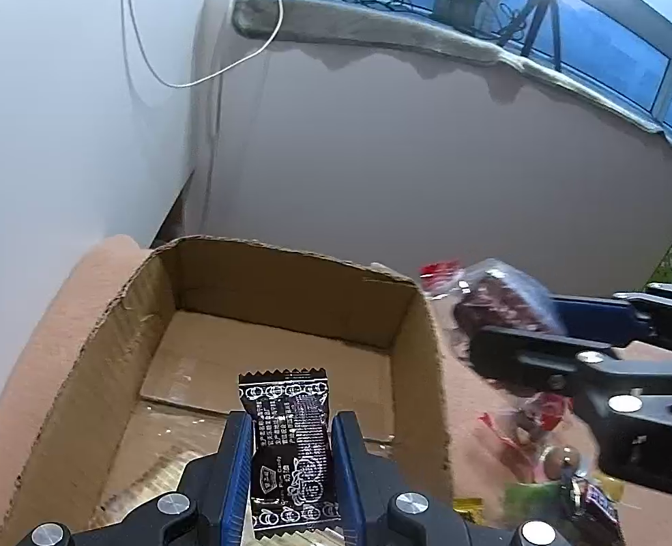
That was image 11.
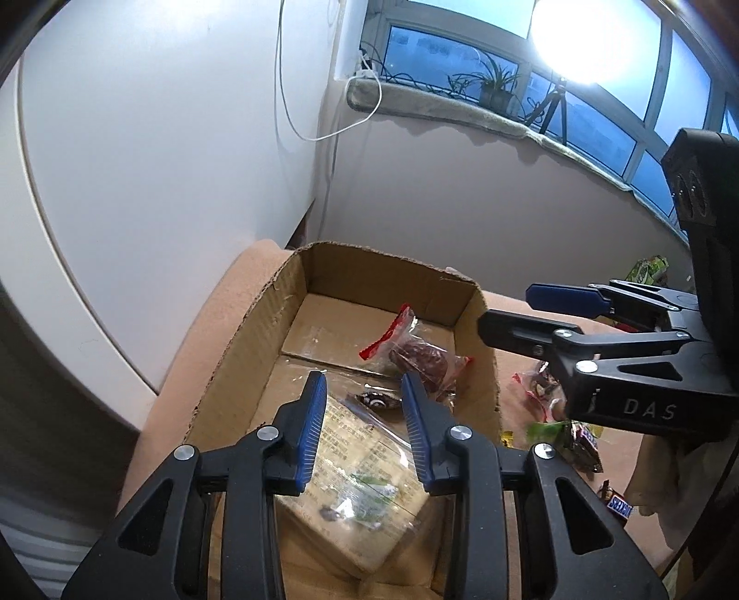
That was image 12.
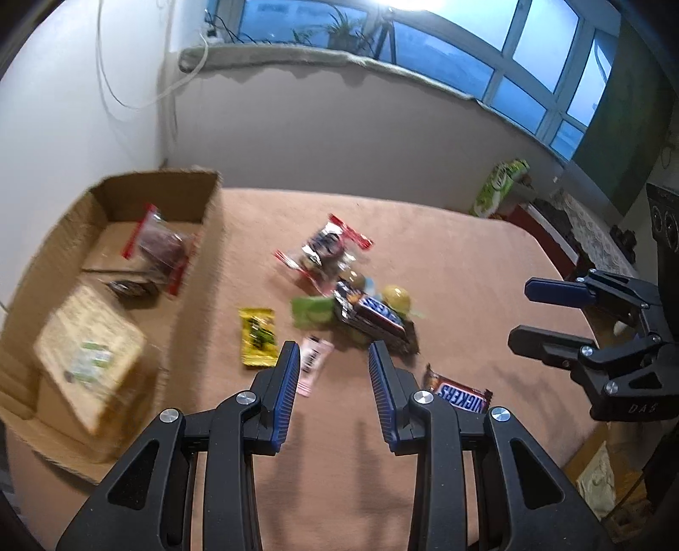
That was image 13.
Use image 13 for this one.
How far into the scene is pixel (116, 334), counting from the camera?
I'd say 12.4 centimetres.
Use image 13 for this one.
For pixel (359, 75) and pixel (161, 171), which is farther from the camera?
It would be pixel (359, 75).
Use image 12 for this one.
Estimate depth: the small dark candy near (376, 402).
Somewhere near 19.6 centimetres.
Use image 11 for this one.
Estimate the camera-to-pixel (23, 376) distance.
Estimated at 22.0 centimetres.
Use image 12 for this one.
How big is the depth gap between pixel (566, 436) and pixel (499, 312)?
I'd say 5.8 centimetres.
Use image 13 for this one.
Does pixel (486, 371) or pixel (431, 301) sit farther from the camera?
It would be pixel (431, 301).
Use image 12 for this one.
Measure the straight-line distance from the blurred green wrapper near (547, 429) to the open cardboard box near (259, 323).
My estimate is 26.2 centimetres.
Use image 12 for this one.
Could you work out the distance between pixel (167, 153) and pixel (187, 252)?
Best guess: 9.7 centimetres.
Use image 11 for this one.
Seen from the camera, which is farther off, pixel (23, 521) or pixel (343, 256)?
The farther one is pixel (343, 256).
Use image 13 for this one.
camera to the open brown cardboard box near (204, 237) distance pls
Close to 16.7 centimetres.
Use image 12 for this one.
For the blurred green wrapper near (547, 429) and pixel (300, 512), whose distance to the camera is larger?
The blurred green wrapper near (547, 429) is further.
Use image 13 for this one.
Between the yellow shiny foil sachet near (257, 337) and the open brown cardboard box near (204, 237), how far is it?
My estimate is 8.3 centimetres.
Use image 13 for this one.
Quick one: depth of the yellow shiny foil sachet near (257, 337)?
18.5 centimetres or so.
